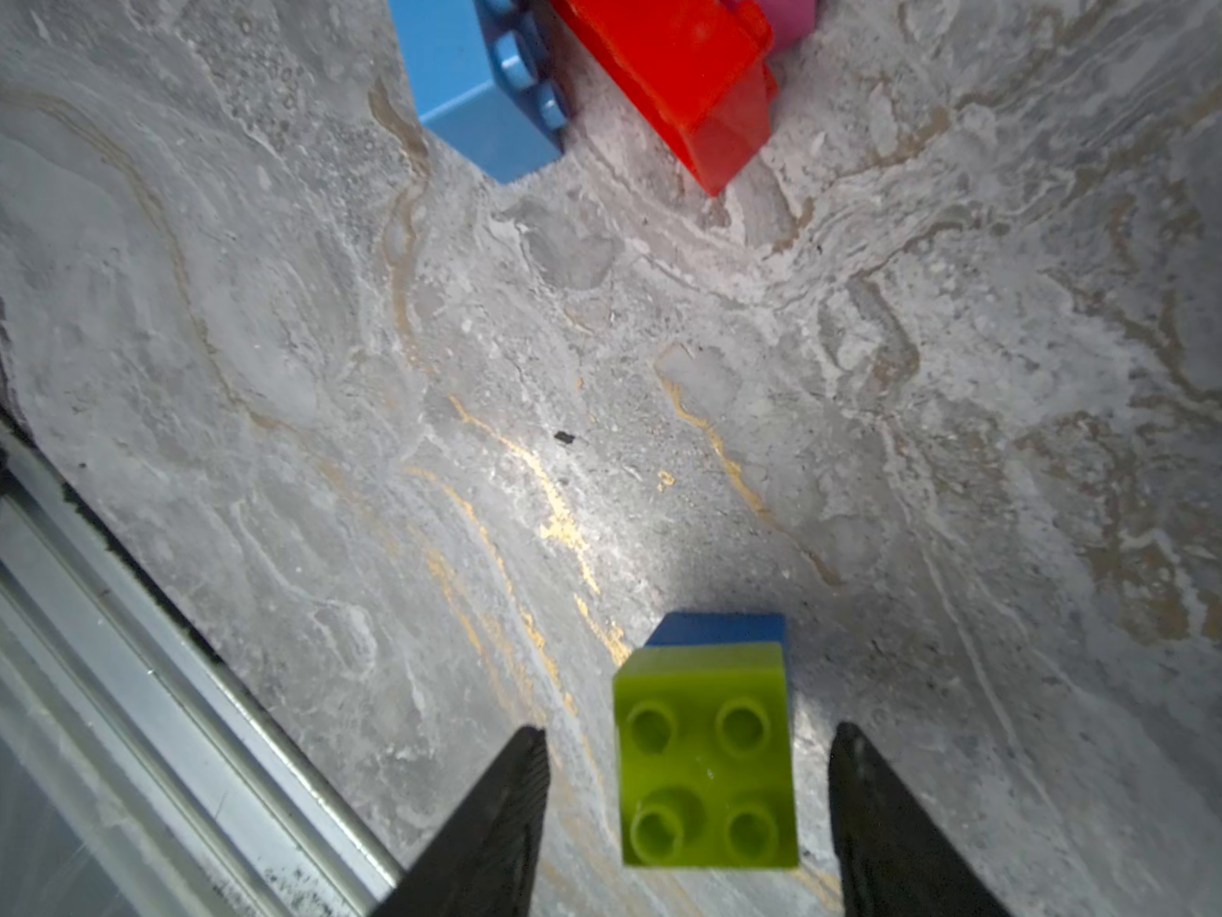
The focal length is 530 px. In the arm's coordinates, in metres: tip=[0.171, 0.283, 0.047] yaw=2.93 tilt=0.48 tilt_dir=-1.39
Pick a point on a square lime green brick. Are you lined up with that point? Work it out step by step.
Square lime green brick: pixel (700, 700)
Where the gripper would land: (693, 758)
Offset right in the image ≈ 0.002 m
Offset up in the image ≈ 0.013 m
Image right, in the arm's axes = (cos(yaw), sin(yaw)) = (cos(2.93), sin(2.93)) = (-0.978, 0.210)
Image up, in the arm's axes = (-sin(yaw), cos(yaw)) = (-0.210, -0.978)
Move = offset right × image right + offset up × image up = 0.002 × (-0.978, 0.210) + 0.013 × (-0.210, -0.978) = (-0.005, -0.012) m
New position = tip + move = (0.171, 0.283) + (-0.005, -0.012) = (0.166, 0.271) m
Length of the move = √((-0.005)² + (-0.012)²) = 0.013 m
Lined up (within 0.02 m)? 0.013 < 0.02, so yes
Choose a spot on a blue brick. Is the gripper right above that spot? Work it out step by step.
Blue brick: pixel (475, 49)
Where the gripper would land: (693, 758)
Offset right in the image ≈ -0.047 m
Offset up in the image ≈ 0.128 m
Image right, in the arm's axes = (cos(yaw), sin(yaw)) = (cos(2.93), sin(2.93)) = (-0.978, 0.210)
Image up, in the arm's axes = (-sin(yaw), cos(yaw)) = (-0.210, -0.978)
Move = offset right × image right + offset up × image up = -0.047 × (-0.978, 0.210) + 0.128 × (-0.210, -0.978) = (0.019, -0.135) m
New position = tip + move = (0.171, 0.283) + (0.019, -0.135) = (0.190, 0.148) m
Length of the move = √(0.019² + (-0.135)²) = 0.136 m
Lined up (within 0.02 m)? 0.136 ≥ 0.02, so no
